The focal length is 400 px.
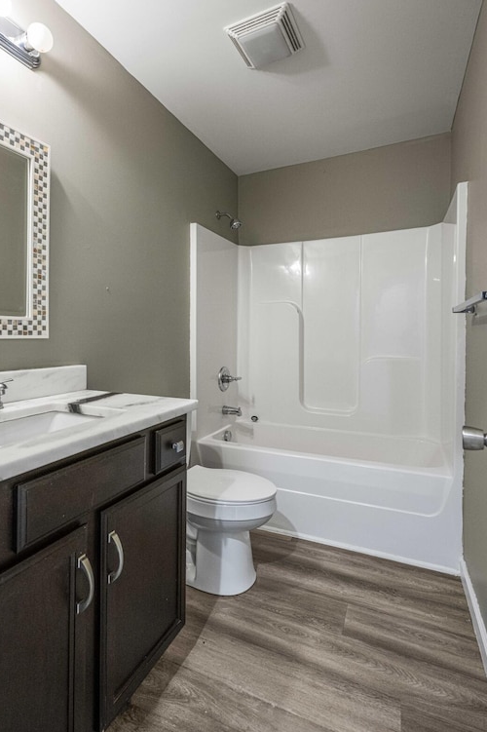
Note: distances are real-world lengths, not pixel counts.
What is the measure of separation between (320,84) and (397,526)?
232 centimetres

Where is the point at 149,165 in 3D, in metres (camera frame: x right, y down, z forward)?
(-0.50, -1.08, 2.02)

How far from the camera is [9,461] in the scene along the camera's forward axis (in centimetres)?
77

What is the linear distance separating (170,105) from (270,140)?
29.9 inches

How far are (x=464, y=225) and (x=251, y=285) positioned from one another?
1.61 metres

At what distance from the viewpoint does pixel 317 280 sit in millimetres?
3017

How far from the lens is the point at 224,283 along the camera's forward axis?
2.92m

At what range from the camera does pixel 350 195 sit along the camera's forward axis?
2.87 meters

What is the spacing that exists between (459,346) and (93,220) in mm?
1848

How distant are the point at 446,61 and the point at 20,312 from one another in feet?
7.31

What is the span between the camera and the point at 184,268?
2399 millimetres

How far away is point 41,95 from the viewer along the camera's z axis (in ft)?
4.55

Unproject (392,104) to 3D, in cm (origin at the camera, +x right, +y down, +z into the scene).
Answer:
(85, -150, 221)

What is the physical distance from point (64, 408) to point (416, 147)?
2748mm

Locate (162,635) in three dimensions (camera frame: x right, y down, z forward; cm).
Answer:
(-27, 88, 141)

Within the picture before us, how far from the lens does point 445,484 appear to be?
2.12 metres

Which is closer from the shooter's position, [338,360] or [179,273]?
[179,273]

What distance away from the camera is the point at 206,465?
2.55 m

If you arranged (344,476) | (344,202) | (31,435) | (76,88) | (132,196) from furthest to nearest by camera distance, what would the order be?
(344,202), (344,476), (132,196), (76,88), (31,435)

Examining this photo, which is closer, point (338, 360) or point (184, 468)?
point (184, 468)

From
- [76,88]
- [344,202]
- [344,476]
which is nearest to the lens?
[76,88]

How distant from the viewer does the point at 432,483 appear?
214 cm
